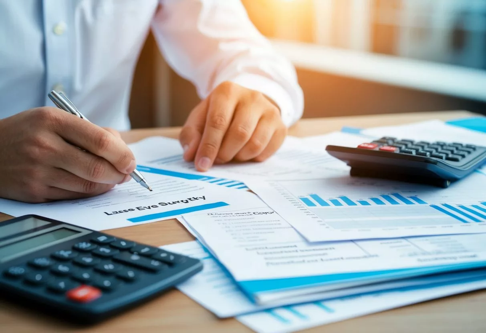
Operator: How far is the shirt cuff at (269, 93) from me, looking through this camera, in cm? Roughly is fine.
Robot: 90 cm
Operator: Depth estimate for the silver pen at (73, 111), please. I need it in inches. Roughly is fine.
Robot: 26 in
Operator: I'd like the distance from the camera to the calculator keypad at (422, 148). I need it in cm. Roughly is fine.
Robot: 72 cm
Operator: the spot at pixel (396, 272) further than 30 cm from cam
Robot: yes
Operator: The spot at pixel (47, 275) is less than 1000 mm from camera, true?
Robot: yes
